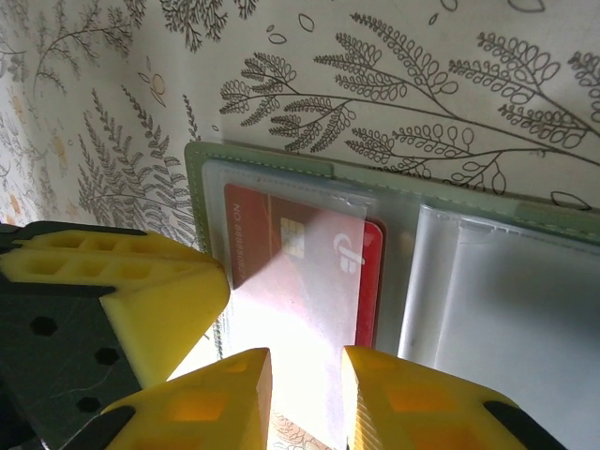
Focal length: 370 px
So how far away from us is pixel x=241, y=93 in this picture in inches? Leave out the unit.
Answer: 4.4
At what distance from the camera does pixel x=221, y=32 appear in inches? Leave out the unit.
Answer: 4.3
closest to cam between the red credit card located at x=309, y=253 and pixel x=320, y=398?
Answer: red credit card located at x=309, y=253
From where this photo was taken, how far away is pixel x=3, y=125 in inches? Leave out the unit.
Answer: 10.9
